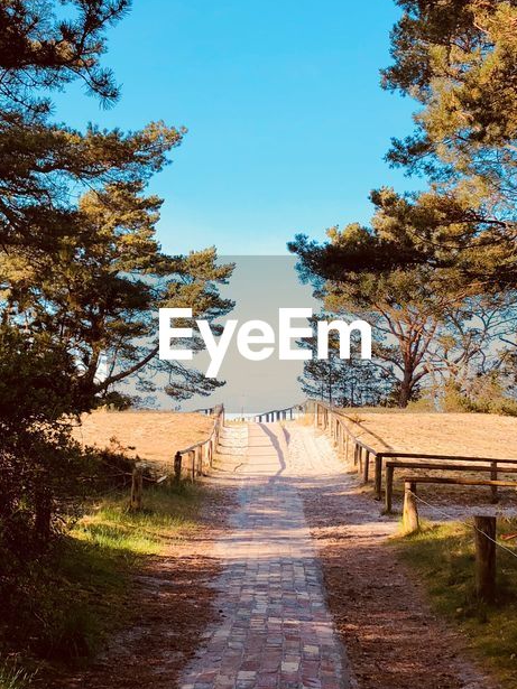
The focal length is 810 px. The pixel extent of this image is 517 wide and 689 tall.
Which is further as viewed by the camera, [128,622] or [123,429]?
[123,429]

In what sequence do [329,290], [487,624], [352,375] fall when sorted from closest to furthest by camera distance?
[487,624] → [329,290] → [352,375]

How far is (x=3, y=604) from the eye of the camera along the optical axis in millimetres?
6211

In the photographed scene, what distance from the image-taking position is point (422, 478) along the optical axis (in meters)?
15.1

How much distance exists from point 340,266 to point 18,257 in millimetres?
5371

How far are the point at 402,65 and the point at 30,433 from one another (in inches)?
335

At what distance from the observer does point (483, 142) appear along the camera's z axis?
11.0 m

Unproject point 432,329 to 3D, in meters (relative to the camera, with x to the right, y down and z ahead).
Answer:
(9.06, -0.76, 42.07)

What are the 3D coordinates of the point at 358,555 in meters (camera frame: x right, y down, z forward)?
(1.47, 3.09, 11.93)

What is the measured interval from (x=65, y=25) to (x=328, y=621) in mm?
6102

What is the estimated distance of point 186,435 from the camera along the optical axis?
109 ft

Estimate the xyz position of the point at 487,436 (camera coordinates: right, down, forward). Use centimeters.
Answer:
(862, 346, 3048)

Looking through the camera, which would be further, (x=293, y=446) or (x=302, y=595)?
(x=293, y=446)

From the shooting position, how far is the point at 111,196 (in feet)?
70.5

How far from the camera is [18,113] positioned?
758 centimetres

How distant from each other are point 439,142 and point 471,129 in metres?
2.85

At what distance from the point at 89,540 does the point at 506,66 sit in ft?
25.8

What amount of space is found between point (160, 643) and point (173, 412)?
125ft

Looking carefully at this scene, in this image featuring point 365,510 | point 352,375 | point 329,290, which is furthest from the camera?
point 352,375

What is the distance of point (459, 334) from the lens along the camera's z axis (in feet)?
41.2

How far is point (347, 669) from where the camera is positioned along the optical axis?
6.83 m

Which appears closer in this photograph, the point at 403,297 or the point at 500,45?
the point at 500,45

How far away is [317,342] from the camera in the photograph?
49243 millimetres
